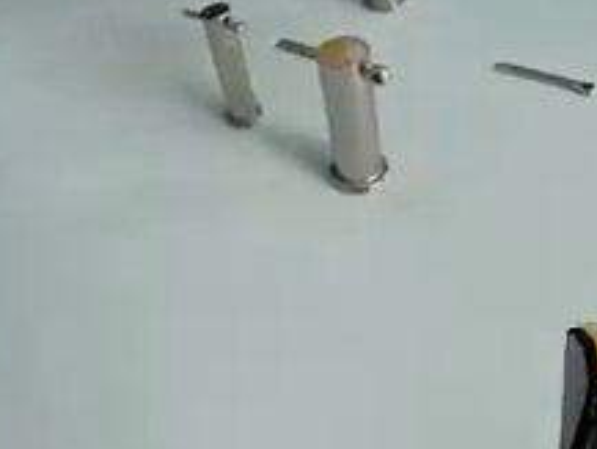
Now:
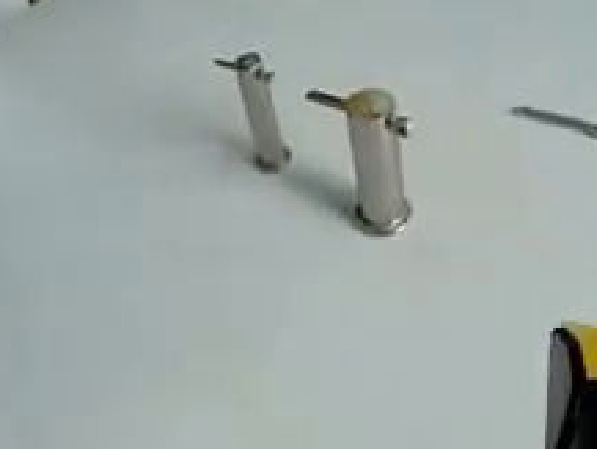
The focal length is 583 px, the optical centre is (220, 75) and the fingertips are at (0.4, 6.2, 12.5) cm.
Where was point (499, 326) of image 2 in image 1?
[481, 290]
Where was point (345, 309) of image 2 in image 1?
[319, 270]
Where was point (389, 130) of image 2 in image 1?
[363, 79]
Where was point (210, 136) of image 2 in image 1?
[181, 89]
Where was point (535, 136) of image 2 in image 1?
[519, 91]
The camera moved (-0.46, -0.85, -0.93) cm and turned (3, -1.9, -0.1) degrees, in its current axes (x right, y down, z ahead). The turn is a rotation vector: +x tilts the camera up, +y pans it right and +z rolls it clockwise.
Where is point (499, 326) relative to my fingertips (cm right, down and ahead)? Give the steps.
In image 1: (481, 290)
Lens distortion: too large to triangulate
Depth: about 18.6 cm
Right of the camera: about 10.4 cm
Down from the camera: about 9.4 cm
From the fingertips = (right, down, depth) - fingertips = (10.4, 9.4, 18.6) - (0.4, 6.2, 12.5) = (10.0, 3.2, 6.1) cm
Would the fingertips close on that exact spot? no
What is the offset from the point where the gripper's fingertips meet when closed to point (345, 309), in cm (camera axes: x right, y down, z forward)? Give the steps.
In image 1: (319, 270)
Lens distortion: too large to triangulate
Depth: about 21.4 cm
Right of the camera: about 4.9 cm
Down from the camera: about 9.3 cm
From the fingertips = (right, down, depth) - fingertips = (4.9, 9.3, 21.4) - (0.4, 6.2, 12.5) = (4.5, 3.1, 8.9) cm
Would the fingertips close on that exact spot? no
